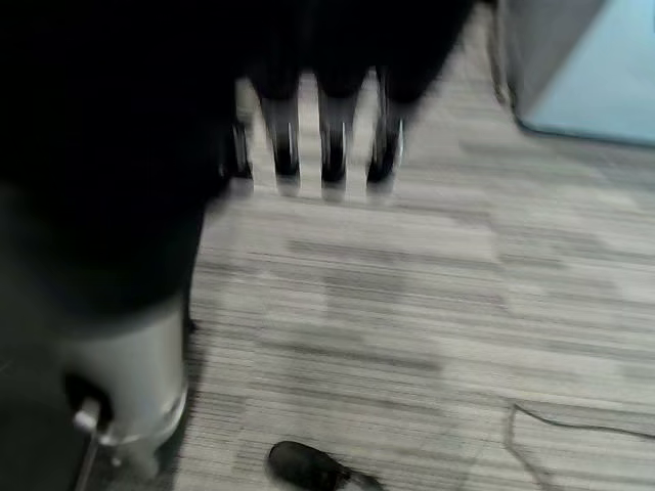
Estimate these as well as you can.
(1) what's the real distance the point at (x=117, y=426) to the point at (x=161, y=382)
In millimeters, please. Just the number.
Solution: 23
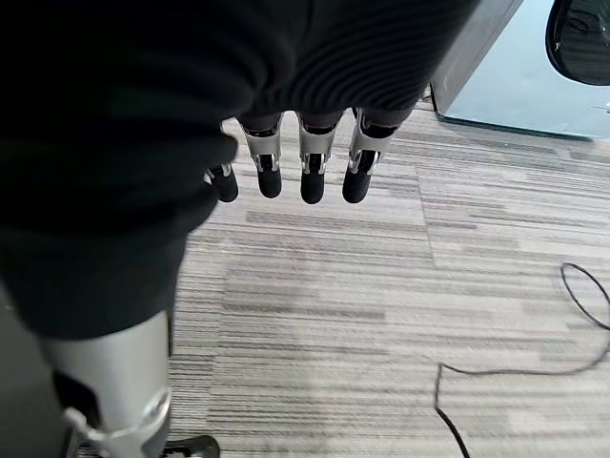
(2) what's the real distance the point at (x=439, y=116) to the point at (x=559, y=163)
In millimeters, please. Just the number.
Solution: 358
